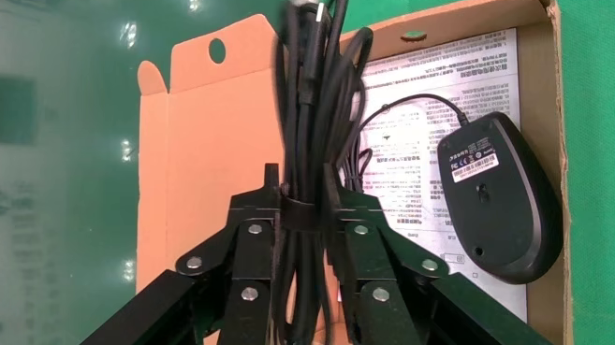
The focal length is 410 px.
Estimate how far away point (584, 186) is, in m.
0.239
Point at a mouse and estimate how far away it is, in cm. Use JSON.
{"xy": [500, 194], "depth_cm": 25.4}
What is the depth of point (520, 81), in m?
0.260
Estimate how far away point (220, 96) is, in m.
0.449
